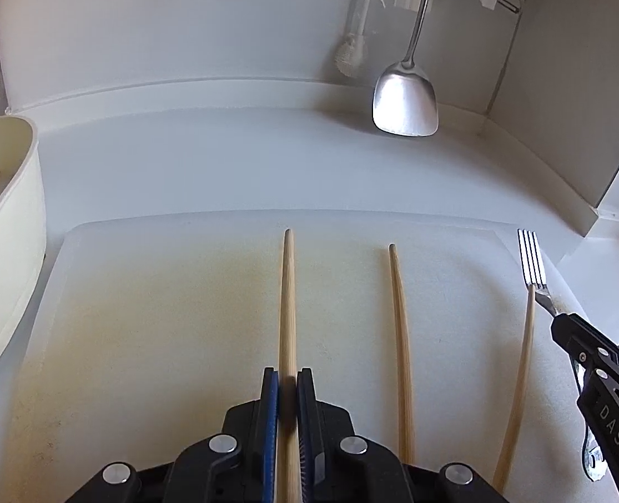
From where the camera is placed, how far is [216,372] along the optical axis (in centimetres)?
13.9

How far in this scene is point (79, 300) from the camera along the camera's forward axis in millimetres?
153

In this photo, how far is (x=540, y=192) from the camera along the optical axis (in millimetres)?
418

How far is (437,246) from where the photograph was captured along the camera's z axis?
235 mm

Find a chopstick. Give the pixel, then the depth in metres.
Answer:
(287,310), 0.166 metres

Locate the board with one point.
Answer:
(154, 321)

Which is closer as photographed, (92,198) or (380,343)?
(380,343)

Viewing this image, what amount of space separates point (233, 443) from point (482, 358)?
153 mm

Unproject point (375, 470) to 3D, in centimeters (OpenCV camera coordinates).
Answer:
(1.5, 4.7, 6.2)

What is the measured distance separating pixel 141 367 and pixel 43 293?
0.09 m

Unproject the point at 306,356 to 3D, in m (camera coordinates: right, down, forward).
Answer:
(-0.001, 0.049, 0.153)

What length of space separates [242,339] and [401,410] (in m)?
0.08

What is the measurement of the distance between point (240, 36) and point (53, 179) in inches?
10.71

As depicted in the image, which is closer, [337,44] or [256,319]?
[256,319]

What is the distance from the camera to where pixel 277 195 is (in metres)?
0.26

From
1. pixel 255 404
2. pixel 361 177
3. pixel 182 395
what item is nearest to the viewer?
pixel 255 404

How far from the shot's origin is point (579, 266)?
0.964 feet

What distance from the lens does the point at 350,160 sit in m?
0.33

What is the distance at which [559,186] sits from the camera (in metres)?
0.39
